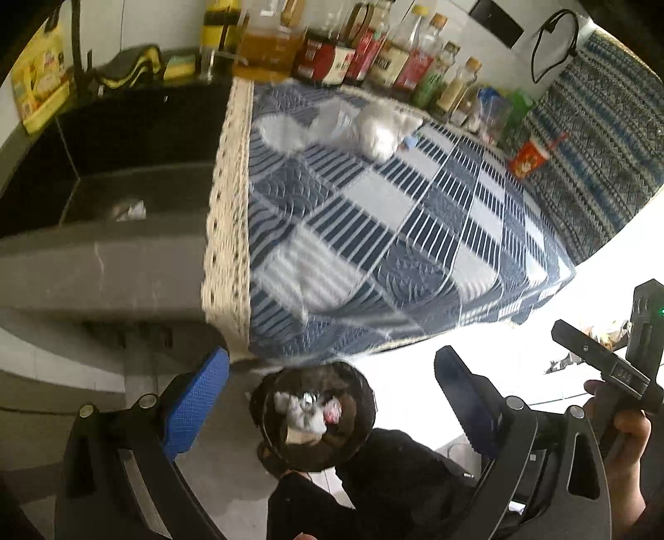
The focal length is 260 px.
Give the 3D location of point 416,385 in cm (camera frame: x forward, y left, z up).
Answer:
(113.1, -40.6, -52.6)

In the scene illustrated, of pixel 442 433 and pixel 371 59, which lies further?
pixel 442 433

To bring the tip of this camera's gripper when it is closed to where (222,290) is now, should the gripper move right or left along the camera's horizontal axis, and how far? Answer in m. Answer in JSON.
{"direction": "left", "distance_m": 0.083}

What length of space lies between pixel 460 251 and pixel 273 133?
278mm

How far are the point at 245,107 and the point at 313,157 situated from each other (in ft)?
0.46

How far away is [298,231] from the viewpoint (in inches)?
8.75

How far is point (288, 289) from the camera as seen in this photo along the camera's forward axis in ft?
0.65

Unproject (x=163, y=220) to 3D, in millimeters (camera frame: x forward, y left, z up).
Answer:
(188, 151, 50)

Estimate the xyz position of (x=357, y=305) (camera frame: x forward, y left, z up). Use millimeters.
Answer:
(225, -21, -24)

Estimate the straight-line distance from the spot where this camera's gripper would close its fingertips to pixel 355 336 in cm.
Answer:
28.5

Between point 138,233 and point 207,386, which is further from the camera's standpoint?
point 138,233

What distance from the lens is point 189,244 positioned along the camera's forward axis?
18.9 cm

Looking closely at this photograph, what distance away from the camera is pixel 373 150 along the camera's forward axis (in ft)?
0.95

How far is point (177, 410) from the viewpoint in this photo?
62 mm

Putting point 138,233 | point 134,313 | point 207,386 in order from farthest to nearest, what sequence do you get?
point 138,233, point 134,313, point 207,386

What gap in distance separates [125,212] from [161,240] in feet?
1.05

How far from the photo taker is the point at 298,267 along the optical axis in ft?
0.68

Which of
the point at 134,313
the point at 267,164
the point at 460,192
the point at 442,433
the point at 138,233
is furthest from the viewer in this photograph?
the point at 442,433

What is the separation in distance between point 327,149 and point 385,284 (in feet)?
0.61

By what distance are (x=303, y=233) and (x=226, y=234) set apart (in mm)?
68

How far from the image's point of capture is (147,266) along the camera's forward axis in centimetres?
16.9

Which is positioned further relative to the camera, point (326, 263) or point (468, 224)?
point (468, 224)

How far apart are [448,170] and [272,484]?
3.814 ft

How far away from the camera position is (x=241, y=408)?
0.85m

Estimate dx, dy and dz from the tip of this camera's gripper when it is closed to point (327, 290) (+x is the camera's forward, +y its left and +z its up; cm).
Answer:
(8.0, 0.4, 2.4)

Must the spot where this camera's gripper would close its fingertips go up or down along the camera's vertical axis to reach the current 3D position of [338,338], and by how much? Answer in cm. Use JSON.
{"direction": "down", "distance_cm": 5.2}

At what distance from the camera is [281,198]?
23.4 centimetres
